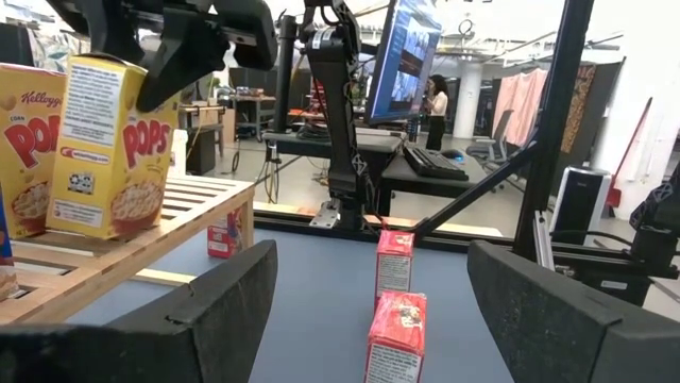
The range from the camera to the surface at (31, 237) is 10.5 inches.
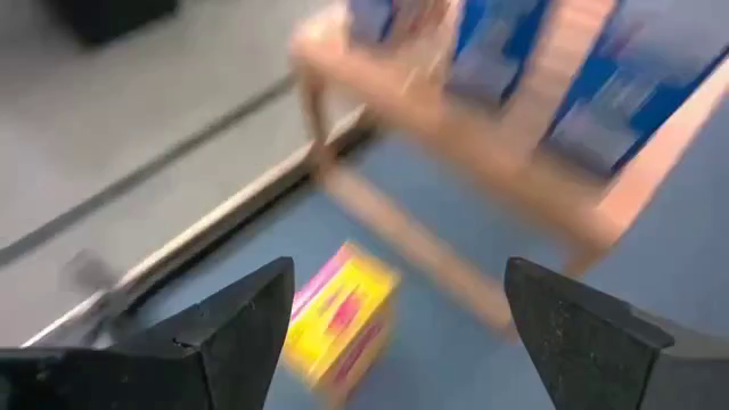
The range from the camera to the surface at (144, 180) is 56.2 inches.
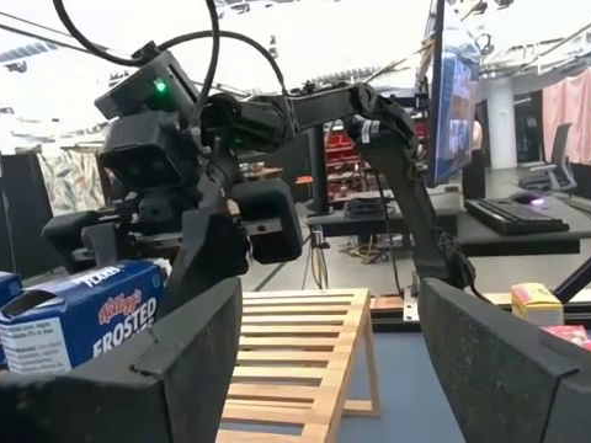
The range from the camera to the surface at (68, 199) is 209.0 inches.
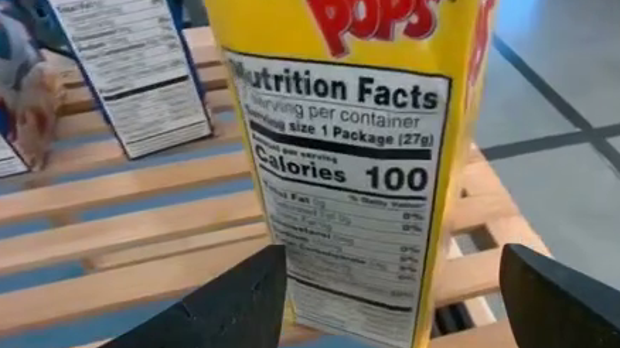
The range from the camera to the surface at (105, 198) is 7.7 inches.
